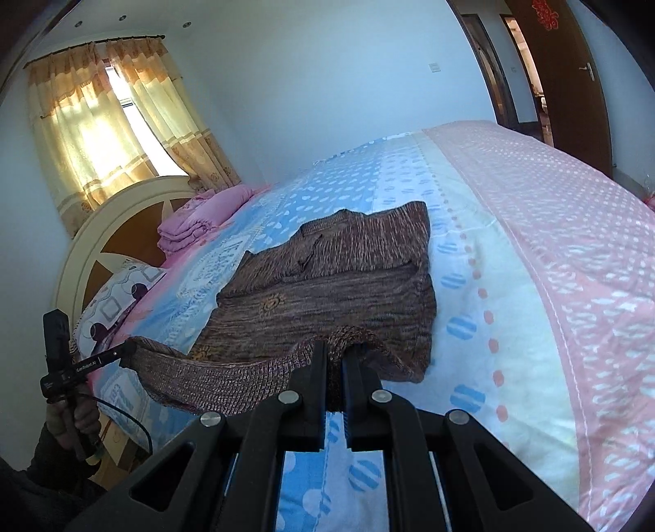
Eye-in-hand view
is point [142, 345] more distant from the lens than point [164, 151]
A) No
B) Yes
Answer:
A
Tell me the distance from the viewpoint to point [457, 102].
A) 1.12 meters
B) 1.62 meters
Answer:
B
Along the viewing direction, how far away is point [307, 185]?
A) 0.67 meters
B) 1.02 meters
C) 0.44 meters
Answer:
B
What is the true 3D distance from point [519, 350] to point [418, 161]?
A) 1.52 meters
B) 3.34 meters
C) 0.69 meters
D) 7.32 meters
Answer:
C
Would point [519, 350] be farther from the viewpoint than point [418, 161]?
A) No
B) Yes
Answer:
A
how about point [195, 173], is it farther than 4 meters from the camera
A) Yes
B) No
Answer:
B
